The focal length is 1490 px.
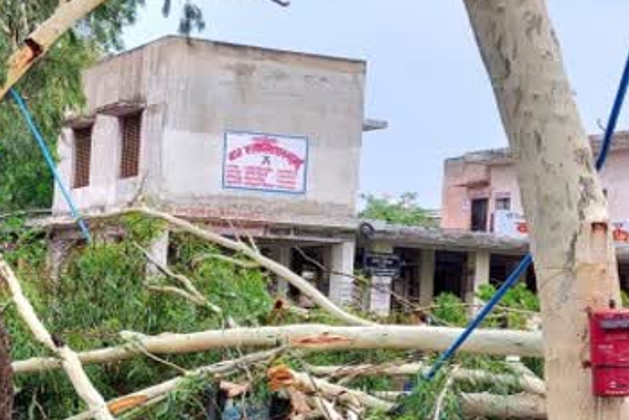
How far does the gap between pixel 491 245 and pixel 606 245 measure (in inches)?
1010

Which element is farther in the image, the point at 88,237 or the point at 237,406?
the point at 88,237

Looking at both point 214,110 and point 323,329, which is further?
point 214,110

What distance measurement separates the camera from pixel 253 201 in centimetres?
2908

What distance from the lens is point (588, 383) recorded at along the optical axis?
24.8 ft

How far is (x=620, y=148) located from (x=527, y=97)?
31.0 metres

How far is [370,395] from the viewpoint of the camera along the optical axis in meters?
10.0

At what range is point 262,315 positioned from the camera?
451 inches

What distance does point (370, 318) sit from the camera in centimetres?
1212

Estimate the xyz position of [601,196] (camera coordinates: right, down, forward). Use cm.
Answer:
(151, -7, 779)

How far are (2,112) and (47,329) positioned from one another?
16.8 m

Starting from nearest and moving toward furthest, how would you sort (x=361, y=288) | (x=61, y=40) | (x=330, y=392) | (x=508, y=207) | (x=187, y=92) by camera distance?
(x=330, y=392), (x=361, y=288), (x=61, y=40), (x=187, y=92), (x=508, y=207)

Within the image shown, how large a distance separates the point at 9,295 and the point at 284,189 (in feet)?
54.9

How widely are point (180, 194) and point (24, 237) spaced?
1515 centimetres

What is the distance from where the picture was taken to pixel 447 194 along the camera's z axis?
4434cm

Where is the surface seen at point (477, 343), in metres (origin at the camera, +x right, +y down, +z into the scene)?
(1.02, 0.83, 9.23)

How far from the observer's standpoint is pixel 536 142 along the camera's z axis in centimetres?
774

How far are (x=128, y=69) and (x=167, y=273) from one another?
18994mm

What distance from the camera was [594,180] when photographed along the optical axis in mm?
7694

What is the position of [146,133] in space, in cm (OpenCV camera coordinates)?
(-327, -147, 2929)

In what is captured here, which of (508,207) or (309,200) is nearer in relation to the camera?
(309,200)

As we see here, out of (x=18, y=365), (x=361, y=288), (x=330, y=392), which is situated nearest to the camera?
(x=330, y=392)

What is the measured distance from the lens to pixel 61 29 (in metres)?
18.7
